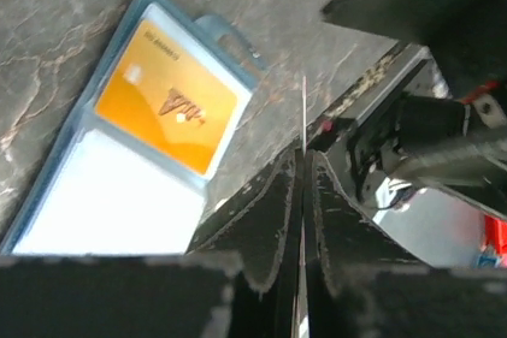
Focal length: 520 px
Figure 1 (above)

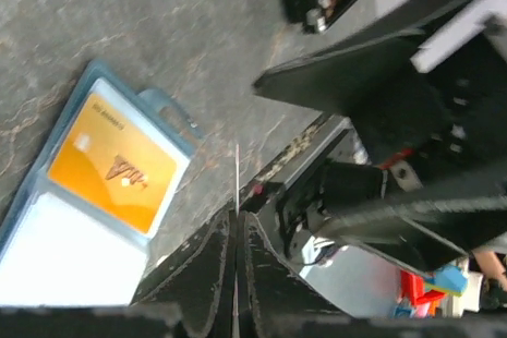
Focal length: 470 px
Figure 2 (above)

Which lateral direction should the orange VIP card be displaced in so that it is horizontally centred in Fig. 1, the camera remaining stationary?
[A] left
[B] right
[B] right
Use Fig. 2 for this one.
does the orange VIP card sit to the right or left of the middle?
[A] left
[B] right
[A] left
